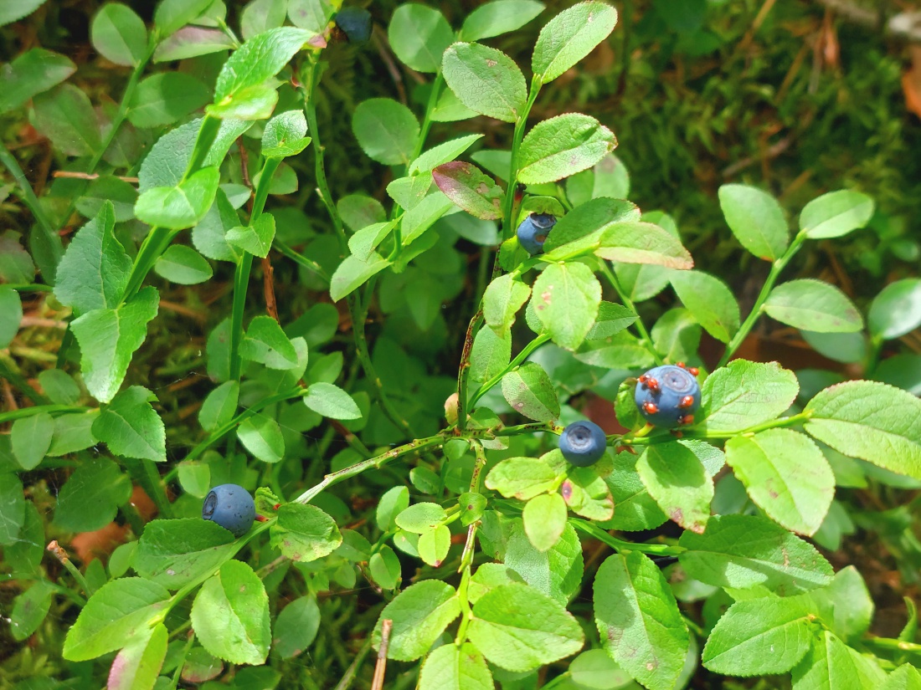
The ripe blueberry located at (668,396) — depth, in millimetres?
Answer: Roughly 128 millimetres
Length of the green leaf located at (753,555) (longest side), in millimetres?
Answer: Roughly 22 millimetres
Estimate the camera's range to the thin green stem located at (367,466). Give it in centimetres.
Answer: Roughly 15.4 centimetres
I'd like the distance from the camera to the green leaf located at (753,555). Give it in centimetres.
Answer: Roughly 14.3 centimetres
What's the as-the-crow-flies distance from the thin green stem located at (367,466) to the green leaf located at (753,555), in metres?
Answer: Roughly 0.057 metres
